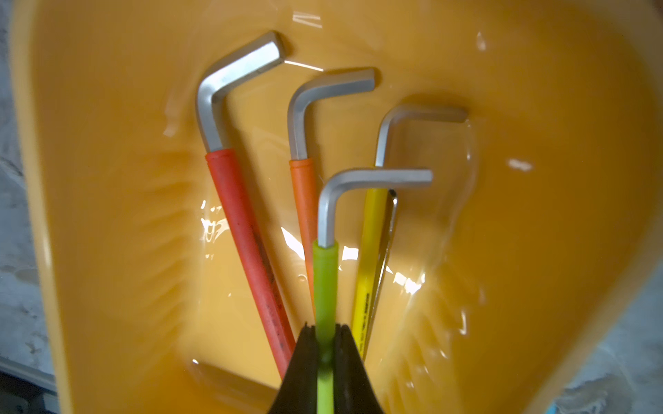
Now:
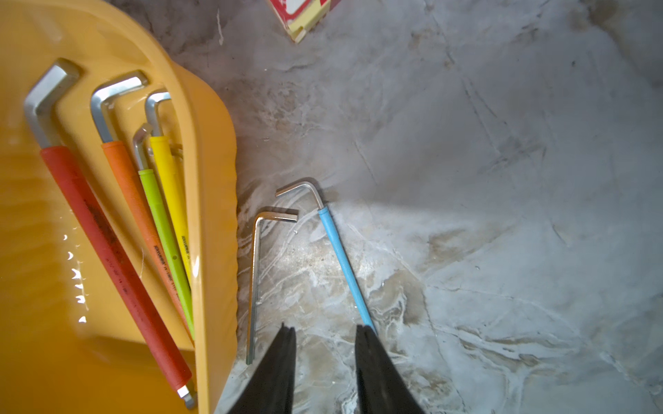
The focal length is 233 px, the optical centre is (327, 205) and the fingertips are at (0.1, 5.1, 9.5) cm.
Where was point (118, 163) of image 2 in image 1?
[304, 188]
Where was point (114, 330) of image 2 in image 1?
[224, 360]
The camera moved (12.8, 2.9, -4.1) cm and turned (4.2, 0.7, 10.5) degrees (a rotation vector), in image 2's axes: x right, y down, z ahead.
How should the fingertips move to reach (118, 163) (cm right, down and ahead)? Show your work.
Match in image 1: (304, 188)
Lens distortion: small
Without the rotation = (304, 188) rotated by (-4.2, -0.7, -10.5) degrees = (300, 210)
Parallax in x = 300 − 118 = 182 px
Pixels from centre = 300 − 327 = -27 px
Depth = (focal length × move right − pixels from centre × move ahead) / parallax = (233 × 12.8 − (-27) × (-4.1)) / 182 = (2982.4 − 110.7) / 182 = 2871.7 / 182 = 15.8 cm
Right of the camera ≈ -14.2 cm
Down from the camera ≈ -2.7 cm
From the fingertips = (right, down, depth) − fingertips = (-14.2, -2.7, 15.8) − (0.1, 5.1, 9.5) = (-14.3, -7.8, 6.3) cm
Between the fingers? no
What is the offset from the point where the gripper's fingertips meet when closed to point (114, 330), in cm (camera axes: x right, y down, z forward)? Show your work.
Match in image 1: (224, 360)
Lens distortion: small
Without the rotation = (224, 360) rotated by (-4.2, -0.7, -10.5) degrees = (248, 405)
Parallax in x = 248 − 114 = 134 px
Pixels from centre = 248 − 327 = -79 px
Depth = (focal length × move right − pixels from centre × move ahead) / parallax = (233 × 12.8 − (-79) × (-4.1)) / 134 = (2982.4 − 323.9) / 134 = 2658.5 / 134 = 19.8 cm
Right of the camera ≈ -18.1 cm
Down from the camera ≈ 9.9 cm
From the fingertips = (right, down, depth) − fingertips = (-18.1, 9.9, 19.8) − (0.1, 5.1, 9.5) = (-18.2, 4.8, 10.3) cm
Between the fingers? no
